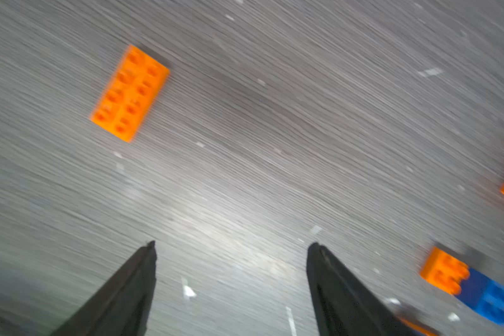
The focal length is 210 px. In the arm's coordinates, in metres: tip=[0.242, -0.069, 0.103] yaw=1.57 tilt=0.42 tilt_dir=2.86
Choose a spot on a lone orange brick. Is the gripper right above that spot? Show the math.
Lone orange brick: at (129, 93)
Spot straight below the gripper: (215, 193)
Offset right in the image: about -0.065 m
Offset up in the image: about 0.079 m
Image right, in the arm's axes = (cos(yaw), sin(yaw)) = (cos(1.57), sin(1.57)) = (0.001, 1.000)
Image up, in the arm's axes = (-sin(yaw), cos(yaw)) = (-1.000, 0.001)
Move = offset right * image right + offset up * image up = -0.065 * (0.001, 1.000) + 0.079 * (-1.000, 0.001) = (-0.079, -0.065) m
Target = tip + move = (0.242, -0.069) + (-0.079, -0.065) = (0.163, -0.134) m
Distance to move = sqrt((-0.079)^2 + (-0.065)^2) = 0.102 m
Lined up (within 0.02 m)? 0.102 >= 0.02, so no
